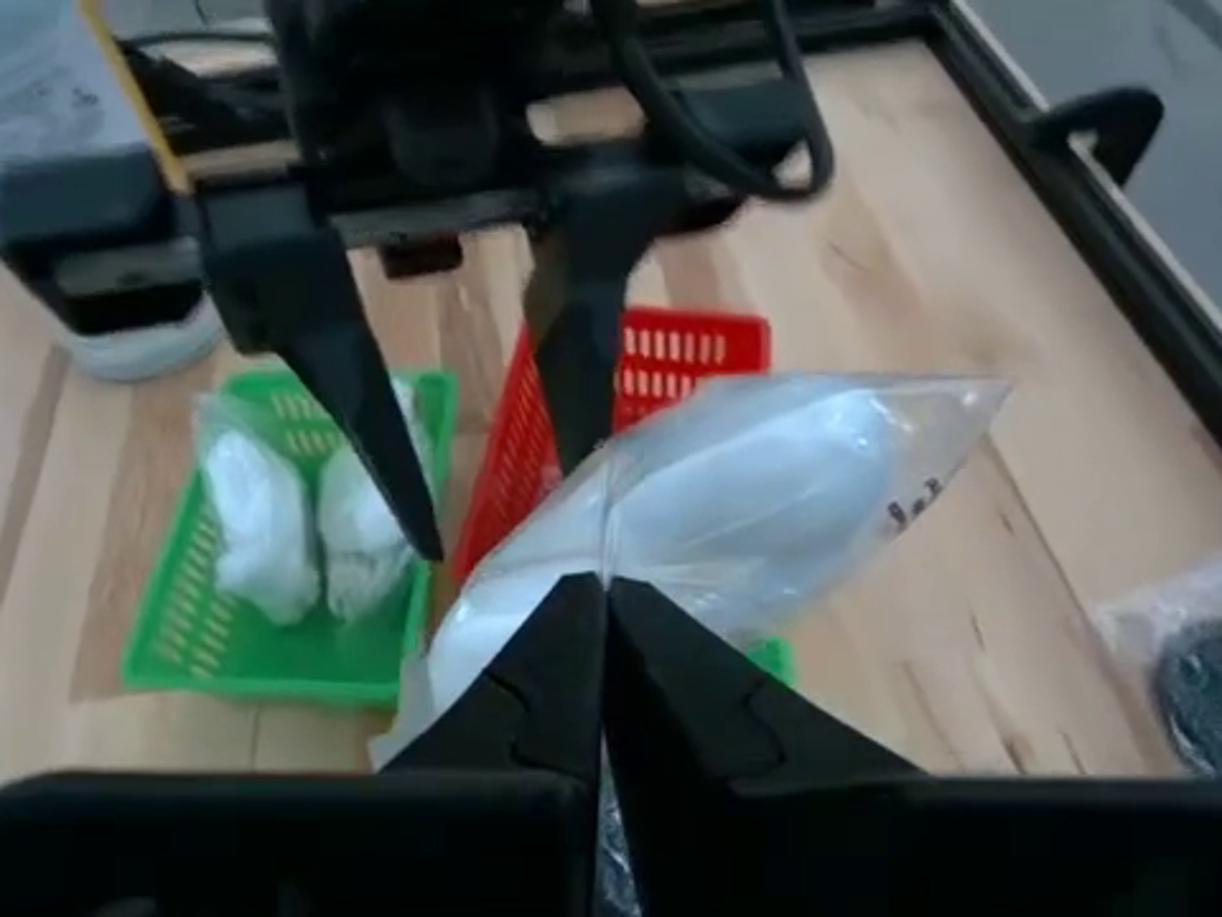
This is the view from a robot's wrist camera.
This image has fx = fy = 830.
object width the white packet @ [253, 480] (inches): 1.5
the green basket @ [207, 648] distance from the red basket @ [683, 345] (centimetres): 25.6
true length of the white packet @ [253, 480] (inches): 3.8
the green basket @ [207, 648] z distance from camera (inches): 14.0
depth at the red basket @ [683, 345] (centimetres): 39.5
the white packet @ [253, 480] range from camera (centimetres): 33.2
